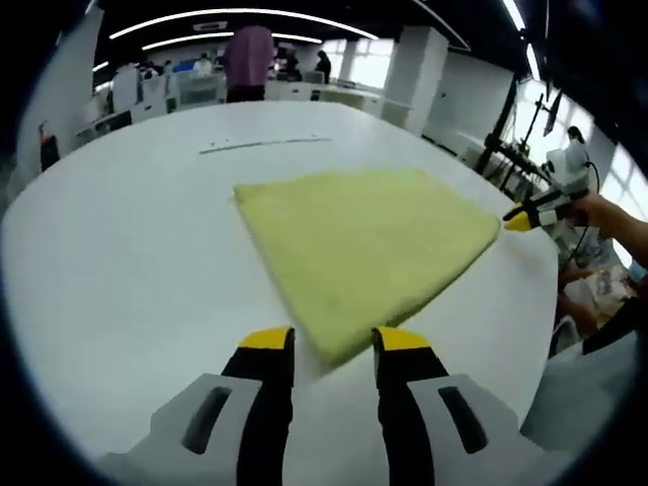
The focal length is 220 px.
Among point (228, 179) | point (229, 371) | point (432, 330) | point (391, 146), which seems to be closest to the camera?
point (229, 371)

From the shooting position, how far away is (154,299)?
0.406 feet

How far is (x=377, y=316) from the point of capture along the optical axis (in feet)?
0.508

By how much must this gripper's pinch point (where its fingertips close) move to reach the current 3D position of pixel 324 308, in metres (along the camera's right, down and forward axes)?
(-0.004, 0.001, 0.028)

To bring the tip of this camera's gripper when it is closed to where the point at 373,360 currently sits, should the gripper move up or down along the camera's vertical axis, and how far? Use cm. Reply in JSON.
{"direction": "down", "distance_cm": 3.4}

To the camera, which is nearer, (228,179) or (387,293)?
(387,293)

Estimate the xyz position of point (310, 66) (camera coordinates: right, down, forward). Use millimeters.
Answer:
(-639, -4772, 4537)

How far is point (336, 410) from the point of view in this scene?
101 mm

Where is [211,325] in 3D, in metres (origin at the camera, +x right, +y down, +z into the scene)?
(-0.087, 0.062, 0.126)

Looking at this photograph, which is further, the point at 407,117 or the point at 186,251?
the point at 407,117

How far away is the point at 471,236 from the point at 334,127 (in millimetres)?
476

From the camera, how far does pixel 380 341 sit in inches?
3.70

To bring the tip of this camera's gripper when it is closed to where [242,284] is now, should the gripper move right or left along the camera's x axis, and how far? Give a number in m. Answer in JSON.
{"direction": "left", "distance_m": 0.070}

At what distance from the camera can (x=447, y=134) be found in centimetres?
410.5

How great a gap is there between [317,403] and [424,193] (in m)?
0.332

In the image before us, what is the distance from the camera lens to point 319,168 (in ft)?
1.091

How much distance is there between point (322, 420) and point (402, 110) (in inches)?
181.50

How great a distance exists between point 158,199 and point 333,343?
0.888 ft

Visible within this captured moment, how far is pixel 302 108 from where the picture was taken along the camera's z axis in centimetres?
72.3

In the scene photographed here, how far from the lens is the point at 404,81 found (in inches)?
136.85

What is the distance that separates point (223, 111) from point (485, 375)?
2.933 feet

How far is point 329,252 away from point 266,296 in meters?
0.068

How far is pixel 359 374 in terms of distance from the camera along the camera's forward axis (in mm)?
121

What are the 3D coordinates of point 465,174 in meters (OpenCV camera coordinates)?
(0.385, -0.185, 0.522)

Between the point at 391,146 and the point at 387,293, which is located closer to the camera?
the point at 387,293

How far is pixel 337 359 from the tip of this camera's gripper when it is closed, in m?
0.032

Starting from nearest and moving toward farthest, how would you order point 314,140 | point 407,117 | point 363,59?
point 314,140 → point 407,117 → point 363,59
